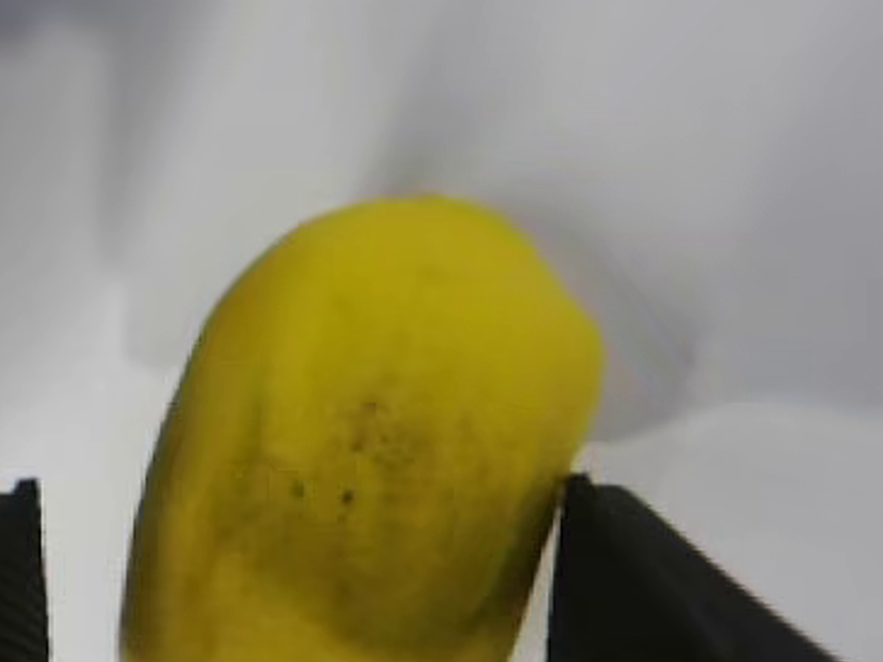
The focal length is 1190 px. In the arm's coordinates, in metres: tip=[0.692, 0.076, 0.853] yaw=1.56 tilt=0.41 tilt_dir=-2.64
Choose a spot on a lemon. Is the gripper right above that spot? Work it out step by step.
Lemon: at (362, 510)
Going straight down, the gripper lands at: (292, 569)
Gap right in the image ≈ 0.008 m
Gap up in the image ≈ 0.007 m
Image right, in the arm's axes = (cos(yaw), sin(yaw)) = (cos(1.56), sin(1.56)) = (0.011, 1.000)
Image up, in the arm's axes = (-sin(yaw), cos(yaw)) = (-1.000, 0.011)
Move = gap right × image right + gap up × image up = 0.008 × (0.011, 1.000) + 0.007 × (-1.000, 0.011) = (-0.007, 0.008) m
Goal = tip + move = (0.692, 0.076) + (-0.007, 0.008) = (0.685, 0.084) m
Length of the move = √((-0.007)² + 0.008²) = 0.011 m
Lined up (within 0.02 m)? 0.011 < 0.02, so yes
